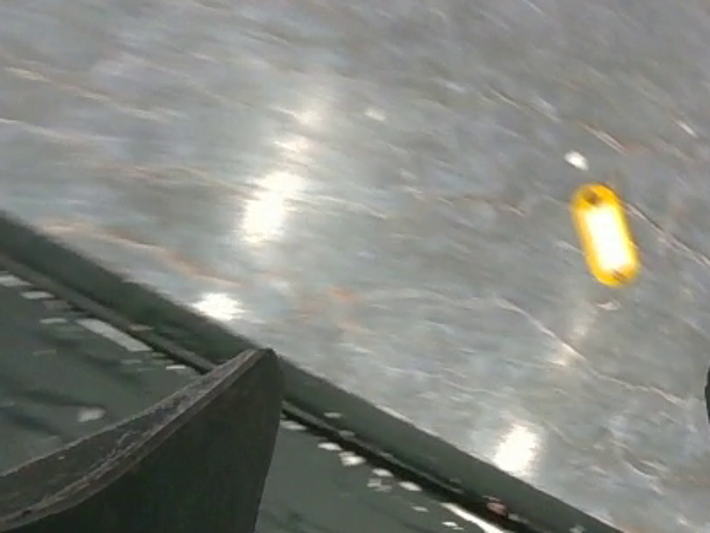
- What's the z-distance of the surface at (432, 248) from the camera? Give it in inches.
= 14.4
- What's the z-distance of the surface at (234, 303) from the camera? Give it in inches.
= 15.2
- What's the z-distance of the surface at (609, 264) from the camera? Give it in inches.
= 13.6
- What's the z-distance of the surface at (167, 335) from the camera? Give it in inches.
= 15.6
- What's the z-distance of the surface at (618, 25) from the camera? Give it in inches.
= 13.6
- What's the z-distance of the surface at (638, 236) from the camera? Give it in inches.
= 13.7
